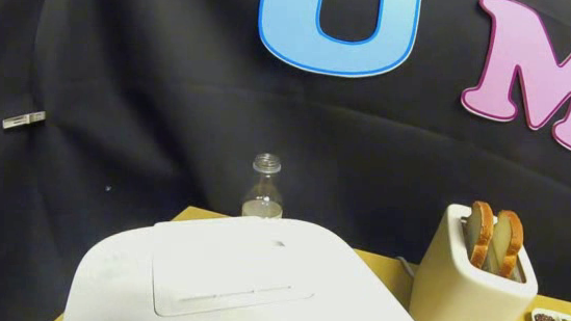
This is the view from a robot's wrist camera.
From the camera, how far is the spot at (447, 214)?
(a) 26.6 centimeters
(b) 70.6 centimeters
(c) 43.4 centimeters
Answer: (c)
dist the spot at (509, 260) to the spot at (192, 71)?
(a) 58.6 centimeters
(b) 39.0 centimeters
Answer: (a)
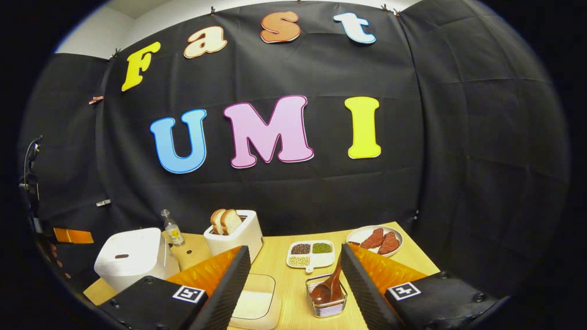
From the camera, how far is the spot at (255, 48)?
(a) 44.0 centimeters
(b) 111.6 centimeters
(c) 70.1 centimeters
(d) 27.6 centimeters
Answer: (c)
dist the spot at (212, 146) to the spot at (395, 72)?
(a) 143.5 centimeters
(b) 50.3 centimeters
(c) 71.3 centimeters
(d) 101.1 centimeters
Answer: (d)
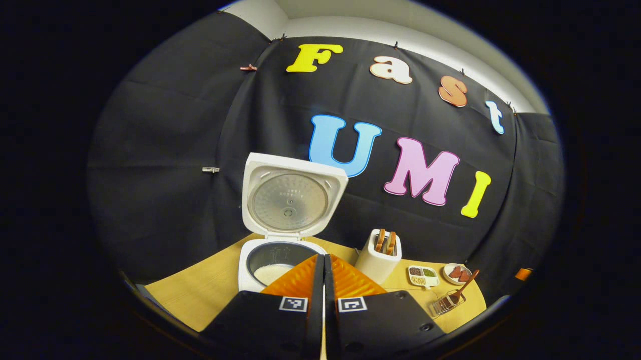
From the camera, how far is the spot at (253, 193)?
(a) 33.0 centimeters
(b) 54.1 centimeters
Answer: (a)
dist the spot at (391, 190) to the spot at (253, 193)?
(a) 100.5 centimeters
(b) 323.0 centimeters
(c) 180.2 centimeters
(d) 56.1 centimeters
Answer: (d)
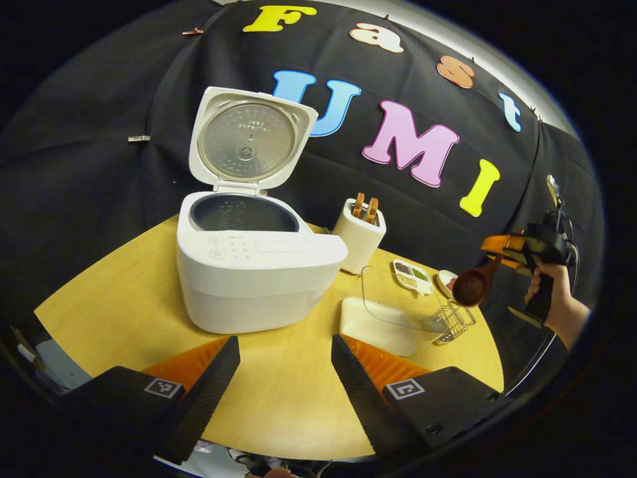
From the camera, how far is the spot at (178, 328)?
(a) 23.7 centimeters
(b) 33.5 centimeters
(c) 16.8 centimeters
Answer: (a)
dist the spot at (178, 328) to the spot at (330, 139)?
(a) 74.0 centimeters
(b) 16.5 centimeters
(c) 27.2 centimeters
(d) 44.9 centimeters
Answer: (a)
